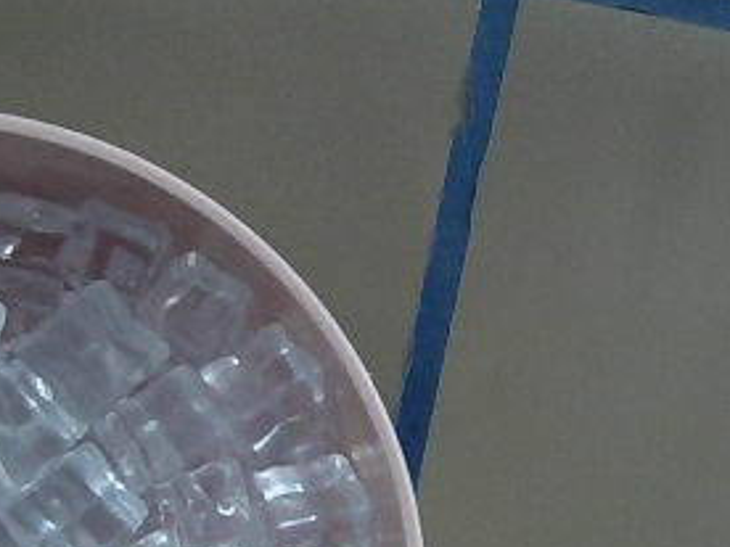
Input: Let me know the depth of the point at (x=358, y=376). I need it in inches. Round it. Say it as you would aloud.
Output: ten inches
Input: Camera-to-point at (x=286, y=278) range? I need it in inches. Round it. Say it as you would aloud.
Output: ten inches
Input: Tell me the distance from the viewpoint to the point at (x=517, y=157). I need it in inches. Round it. Say it as you would aloud.
Output: thirteen inches
Input: Camera distance of the point at (x=638, y=476)? I need it in inches. Round it. Say it as you would aloud.
Output: thirteen inches
Input: From the camera, how far is the point at (x=501, y=199)? I need it in inches. Round it. Say it as you would aloud.
Output: thirteen inches
Input: what is distance of the point at (x=72, y=389) to the camera
I need it in inches. Round it. Say it as you would aloud.
Output: eleven inches
Input: How far from the camera would you say the point at (x=329, y=299) is? I need it in inches. Round it. Say it as you would aloud.
Output: thirteen inches
